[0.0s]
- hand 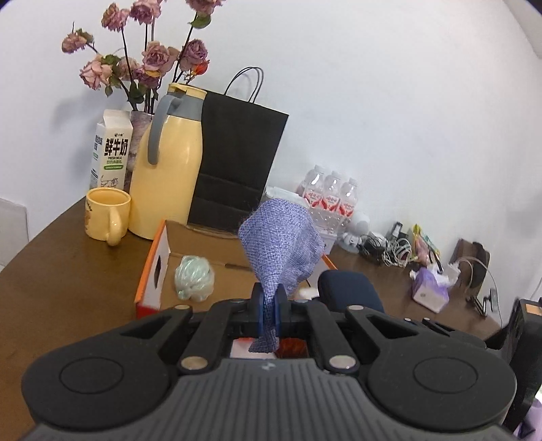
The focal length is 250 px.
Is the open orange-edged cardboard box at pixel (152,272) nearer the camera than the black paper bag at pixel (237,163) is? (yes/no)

Yes.

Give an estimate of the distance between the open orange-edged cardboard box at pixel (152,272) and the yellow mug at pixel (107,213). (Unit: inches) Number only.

7.0

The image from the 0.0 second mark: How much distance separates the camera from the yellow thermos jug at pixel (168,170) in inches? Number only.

17.3

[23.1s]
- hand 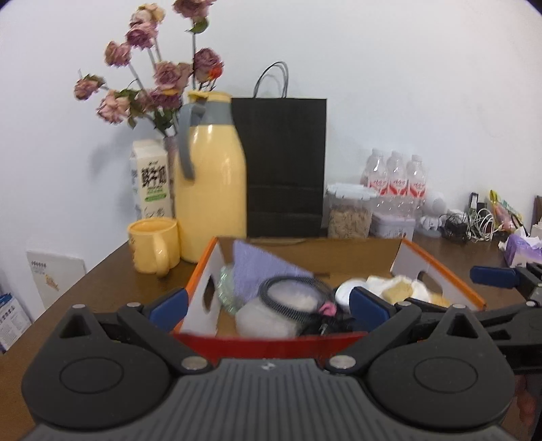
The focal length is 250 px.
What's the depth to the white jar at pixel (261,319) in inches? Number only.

9.9

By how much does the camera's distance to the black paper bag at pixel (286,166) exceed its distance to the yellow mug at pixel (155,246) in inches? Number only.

7.0

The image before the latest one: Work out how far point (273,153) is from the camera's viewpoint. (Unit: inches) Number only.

23.7

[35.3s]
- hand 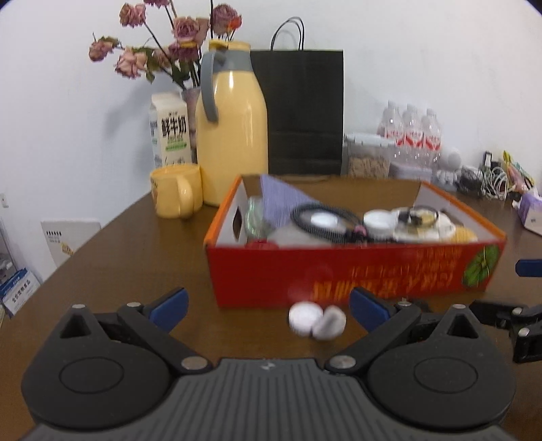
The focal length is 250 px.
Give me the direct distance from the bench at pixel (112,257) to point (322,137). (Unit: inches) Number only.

19.1

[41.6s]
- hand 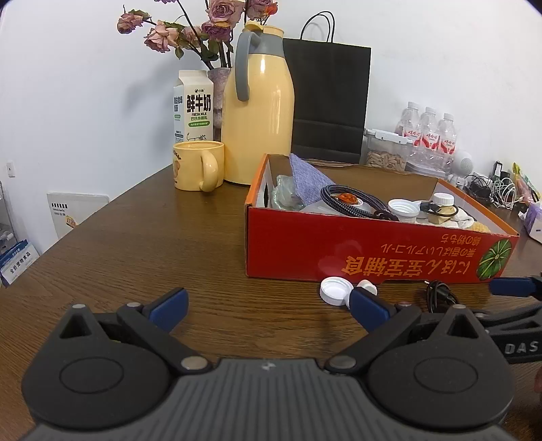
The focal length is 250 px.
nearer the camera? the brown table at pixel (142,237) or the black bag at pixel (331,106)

brown table

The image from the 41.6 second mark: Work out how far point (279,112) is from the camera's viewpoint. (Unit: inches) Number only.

16.8

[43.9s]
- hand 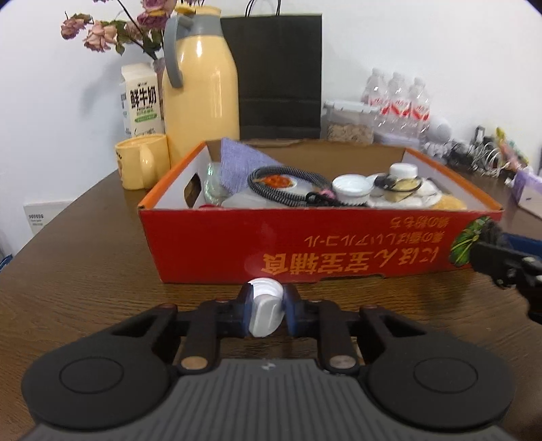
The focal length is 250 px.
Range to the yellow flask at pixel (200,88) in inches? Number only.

14.0

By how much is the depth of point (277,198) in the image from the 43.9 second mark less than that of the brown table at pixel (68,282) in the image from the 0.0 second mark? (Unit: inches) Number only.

2.6

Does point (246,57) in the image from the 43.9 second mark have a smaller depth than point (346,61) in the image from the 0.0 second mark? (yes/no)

Yes.

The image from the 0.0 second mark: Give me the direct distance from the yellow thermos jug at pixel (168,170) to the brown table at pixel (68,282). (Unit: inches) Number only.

10.6

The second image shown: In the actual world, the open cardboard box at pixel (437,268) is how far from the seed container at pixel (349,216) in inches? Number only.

10.9

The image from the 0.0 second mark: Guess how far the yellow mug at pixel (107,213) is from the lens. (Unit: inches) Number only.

15.4

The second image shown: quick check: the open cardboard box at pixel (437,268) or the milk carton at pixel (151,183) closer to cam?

open cardboard box

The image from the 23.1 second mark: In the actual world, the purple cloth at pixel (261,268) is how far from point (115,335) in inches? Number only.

10.2

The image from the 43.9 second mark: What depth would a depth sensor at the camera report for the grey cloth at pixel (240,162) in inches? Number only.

11.2

